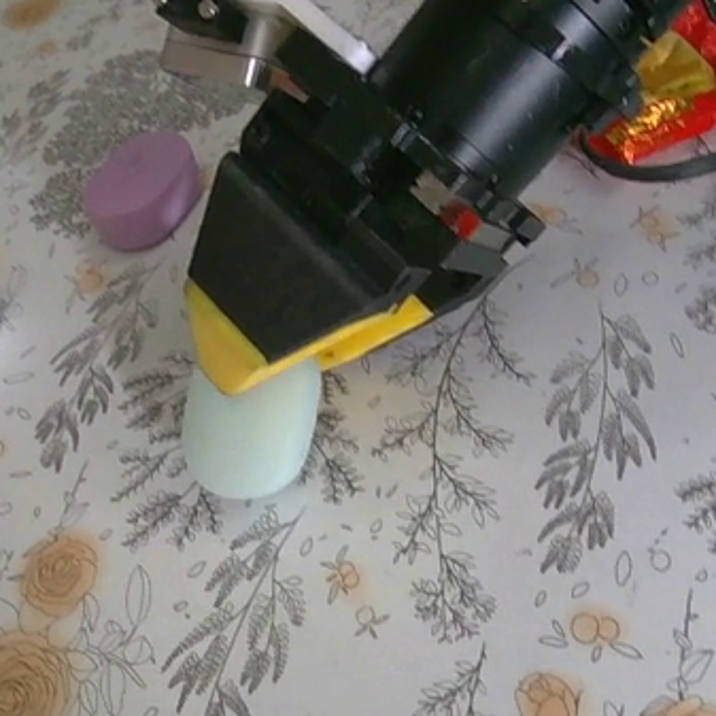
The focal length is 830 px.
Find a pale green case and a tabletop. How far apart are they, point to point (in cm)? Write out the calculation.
Pale green case: pixel (251, 438), depth ≈ 26.9 cm
Tabletop: pixel (602, 502), depth ≈ 26.3 cm
Difference across the image ≈ 11.4 cm
Depth difference = 26.9 - 26.3 = 0.6 cm
Distance = √(difference across the image² + depth difference²) = √(11.4² + 0.6²) = 11.4 cm
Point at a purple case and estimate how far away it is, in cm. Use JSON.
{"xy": [141, 190], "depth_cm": 35.8}
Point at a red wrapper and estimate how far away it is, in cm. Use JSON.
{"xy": [687, 88], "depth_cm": 34.9}
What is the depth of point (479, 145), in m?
0.212
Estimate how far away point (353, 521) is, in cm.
27.4
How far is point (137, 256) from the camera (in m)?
0.371
